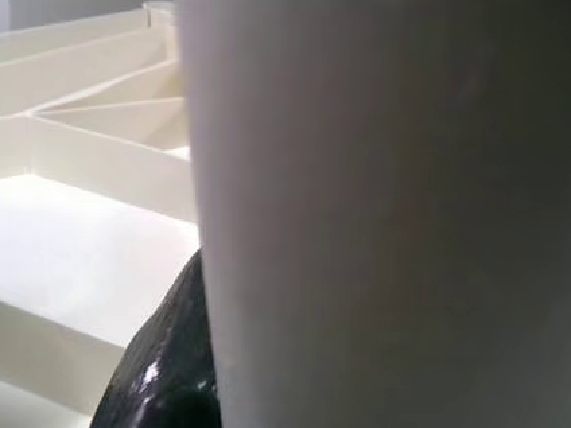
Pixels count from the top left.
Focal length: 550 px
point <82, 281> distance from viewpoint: 21.3 cm.
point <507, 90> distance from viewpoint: 4.4 cm.
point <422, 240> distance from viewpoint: 5.1 cm.
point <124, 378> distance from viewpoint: 6.8 cm.
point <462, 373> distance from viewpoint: 5.7 cm.
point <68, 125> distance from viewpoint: 29.9 cm.
